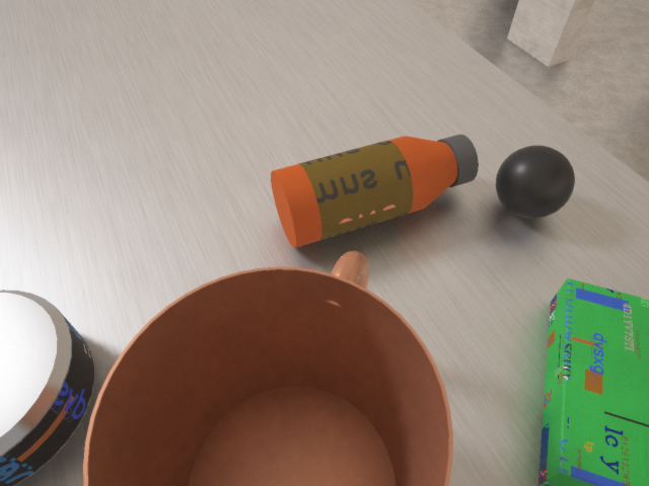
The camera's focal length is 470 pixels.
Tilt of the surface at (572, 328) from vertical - 88°
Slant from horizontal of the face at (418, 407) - 89°
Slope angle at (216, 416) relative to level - 86°
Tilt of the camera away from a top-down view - 38°
